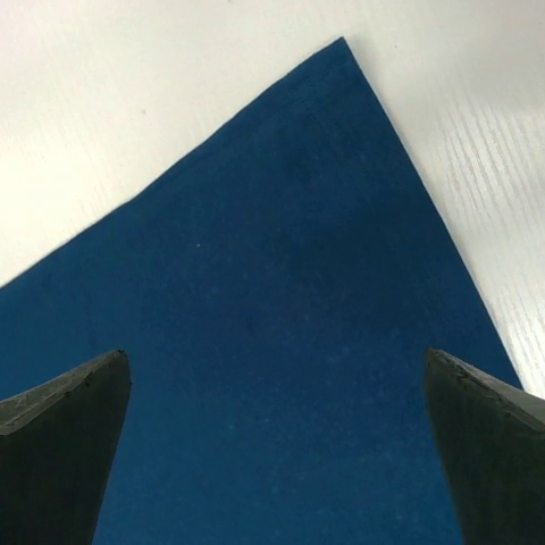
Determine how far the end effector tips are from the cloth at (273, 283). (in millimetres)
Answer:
84
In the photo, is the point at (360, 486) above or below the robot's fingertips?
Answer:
below
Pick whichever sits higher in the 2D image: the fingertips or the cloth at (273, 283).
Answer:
the cloth at (273, 283)
